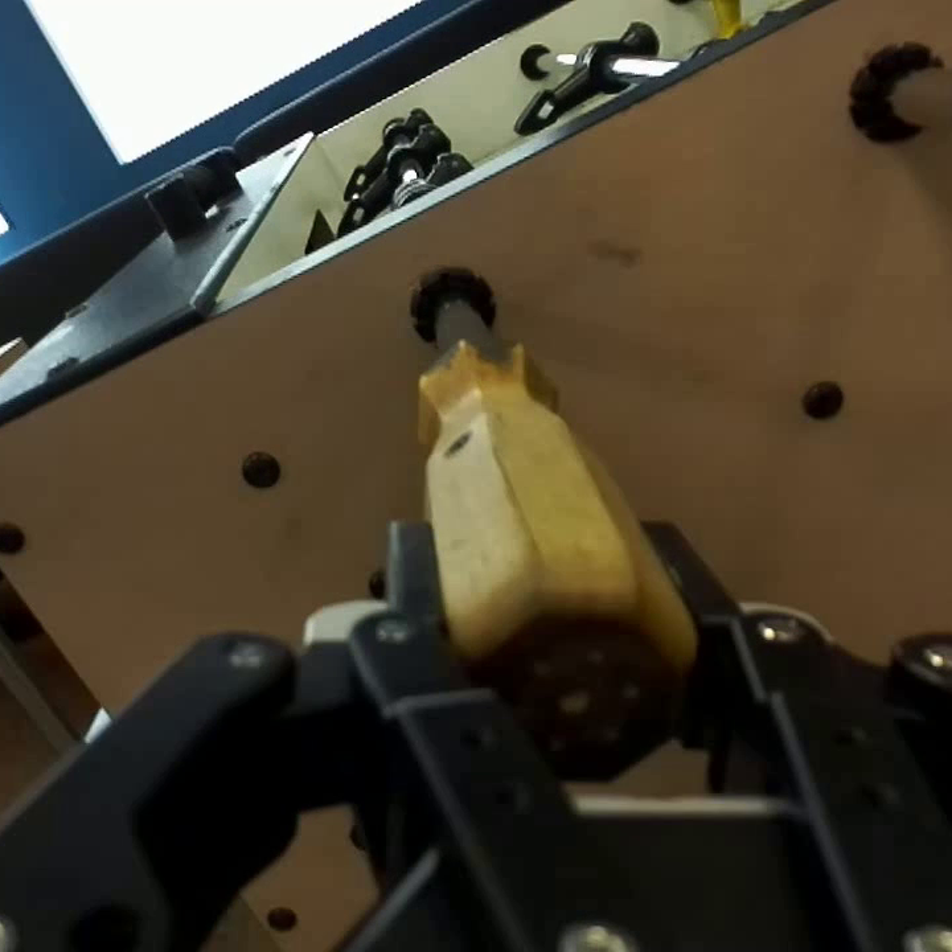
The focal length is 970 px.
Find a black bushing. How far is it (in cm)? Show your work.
Position in the image: (452, 282)
Edges: (412, 312), (490, 290)
Size in the image = √((490 - 412)² + (312 - 290)²) = 81 px
Actual size ≈ 2.7 cm
Depth = focal length × actual size / size in the image = 970 × 2.7 / 81 = 32.3 cm
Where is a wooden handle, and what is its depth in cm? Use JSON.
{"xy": [563, 610], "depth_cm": 12.3}
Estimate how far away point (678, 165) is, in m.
0.310
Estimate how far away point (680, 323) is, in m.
0.330
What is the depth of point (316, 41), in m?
3.419
